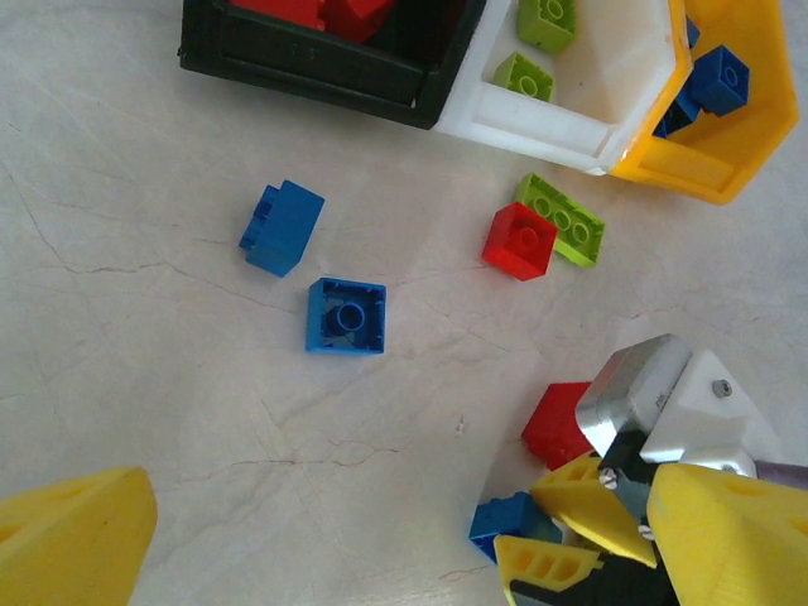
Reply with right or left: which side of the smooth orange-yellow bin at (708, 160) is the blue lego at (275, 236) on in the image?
Left
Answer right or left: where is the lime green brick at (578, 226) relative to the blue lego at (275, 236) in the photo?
Right
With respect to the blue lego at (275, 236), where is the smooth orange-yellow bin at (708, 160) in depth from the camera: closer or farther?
Farther
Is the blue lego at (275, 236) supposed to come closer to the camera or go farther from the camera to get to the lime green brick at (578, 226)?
Farther
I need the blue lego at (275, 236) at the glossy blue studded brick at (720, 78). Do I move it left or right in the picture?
Right
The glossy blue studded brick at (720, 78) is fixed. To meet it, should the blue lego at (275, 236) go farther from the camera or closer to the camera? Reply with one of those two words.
Farther
